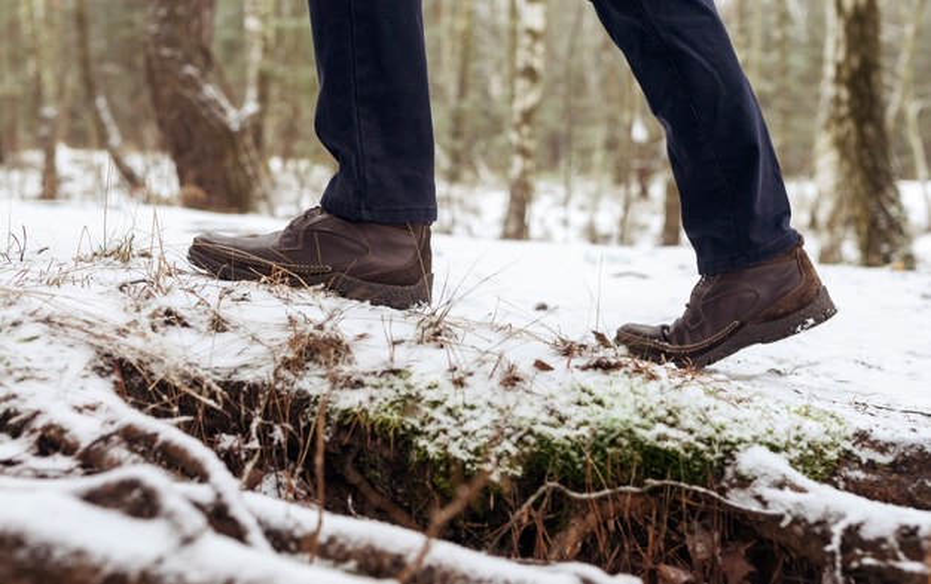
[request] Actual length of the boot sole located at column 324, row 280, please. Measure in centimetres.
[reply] I'd say 31.0 centimetres.
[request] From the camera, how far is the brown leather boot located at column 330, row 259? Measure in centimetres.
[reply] Roughly 123.9 centimetres from the viewpoint.
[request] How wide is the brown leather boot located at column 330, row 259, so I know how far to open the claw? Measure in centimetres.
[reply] 9.4 centimetres or so.
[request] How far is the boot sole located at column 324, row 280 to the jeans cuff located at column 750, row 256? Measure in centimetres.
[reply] Close to 52.5 centimetres.
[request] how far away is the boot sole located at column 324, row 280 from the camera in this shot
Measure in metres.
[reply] The depth is 1.248 metres.
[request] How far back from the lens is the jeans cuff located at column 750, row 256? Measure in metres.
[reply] 1.185 metres, roughly.
